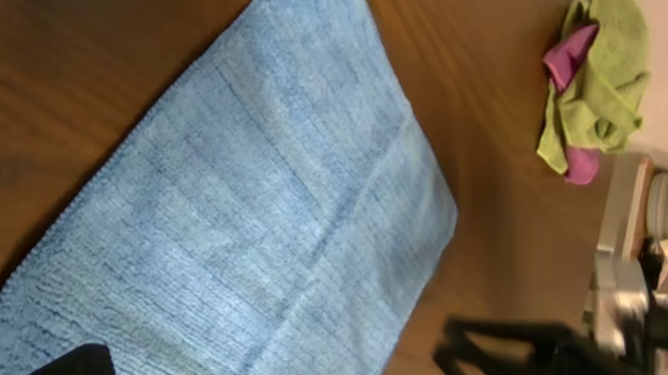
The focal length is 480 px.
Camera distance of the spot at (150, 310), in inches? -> Looks like 9.5 in.
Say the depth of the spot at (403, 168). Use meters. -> It's roughly 0.398 m from the lens.
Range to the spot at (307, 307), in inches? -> Depth: 13.0 in.
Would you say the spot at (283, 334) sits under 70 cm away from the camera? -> yes
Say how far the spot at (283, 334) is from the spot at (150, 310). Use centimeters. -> My estimate is 10.3 cm.
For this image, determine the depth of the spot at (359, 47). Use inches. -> Somewhere near 13.4 in.
